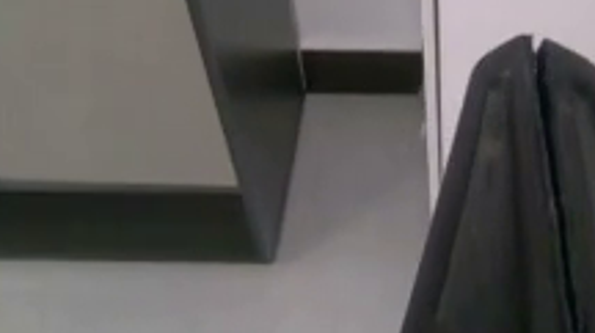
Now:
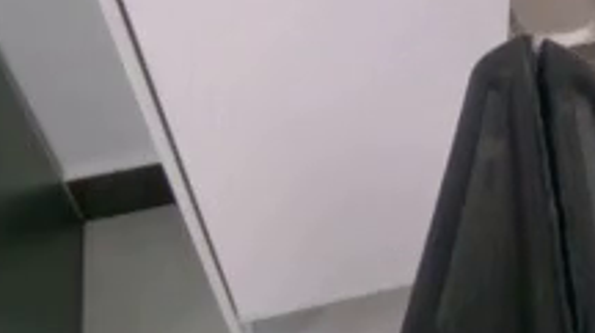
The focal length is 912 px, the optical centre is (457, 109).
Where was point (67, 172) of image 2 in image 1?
[302, 42]
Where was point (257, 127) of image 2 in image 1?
out of view
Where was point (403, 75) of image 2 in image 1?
out of view
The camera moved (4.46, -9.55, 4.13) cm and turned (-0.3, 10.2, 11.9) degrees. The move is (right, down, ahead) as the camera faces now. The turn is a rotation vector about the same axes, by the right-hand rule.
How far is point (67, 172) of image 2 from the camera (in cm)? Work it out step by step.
In image 1: (302, 42)
Lens distortion: small
With the camera's turn undone = (302, 42) rotated by (0.3, -10.2, -11.9) degrees = (117, 86)
Shift in y = 86 − 172 = -86 px
Pixels from centre = 86 − 109 = -23 px
Depth = (focal length × move down − pixels from centre × move ahead) / shift = (912 × (-9.55) − (-23) × 4.13) / (-86) = (-8709.6 − (-94.99)) / (-86) = -8614.61 / (-86) = 100.2 cm
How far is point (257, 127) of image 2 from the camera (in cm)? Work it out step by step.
In image 1: out of view, so can't triangulate
Depth ≈ 63.3 cm
